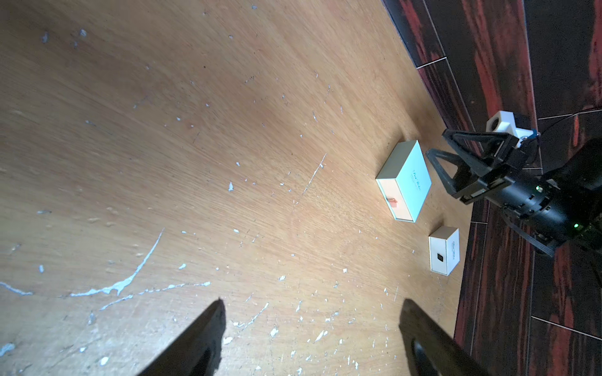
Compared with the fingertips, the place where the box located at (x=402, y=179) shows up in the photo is higher.
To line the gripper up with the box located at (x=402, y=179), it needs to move 15.1 centimetres to the right.
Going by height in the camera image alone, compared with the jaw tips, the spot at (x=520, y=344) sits lower.
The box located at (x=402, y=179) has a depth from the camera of 32.9 centimetres.
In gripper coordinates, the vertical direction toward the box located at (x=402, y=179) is down.
